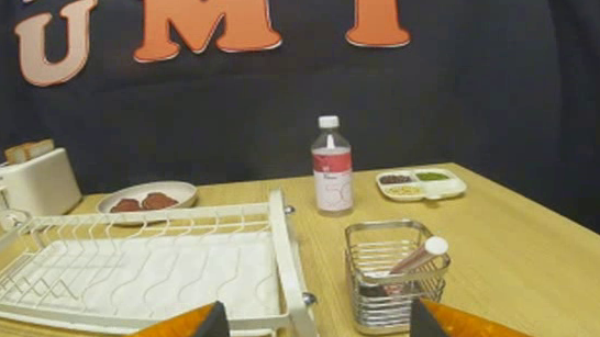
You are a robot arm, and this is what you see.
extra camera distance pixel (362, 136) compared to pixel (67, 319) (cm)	53.9
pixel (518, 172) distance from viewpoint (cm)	82.1
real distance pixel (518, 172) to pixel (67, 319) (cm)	98.2
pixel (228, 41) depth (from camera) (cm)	73.3
